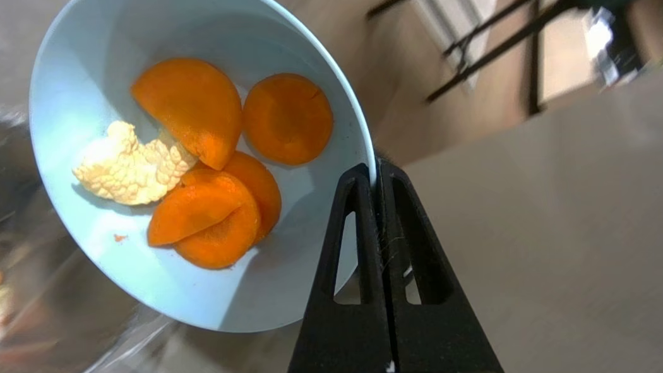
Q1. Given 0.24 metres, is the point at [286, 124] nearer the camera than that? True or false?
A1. True

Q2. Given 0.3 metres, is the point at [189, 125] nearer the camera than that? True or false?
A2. True

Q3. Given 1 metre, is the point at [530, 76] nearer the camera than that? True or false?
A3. False

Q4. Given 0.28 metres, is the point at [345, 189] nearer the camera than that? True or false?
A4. True

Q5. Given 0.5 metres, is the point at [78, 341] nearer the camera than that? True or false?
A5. True

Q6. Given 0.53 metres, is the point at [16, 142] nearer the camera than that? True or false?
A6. True

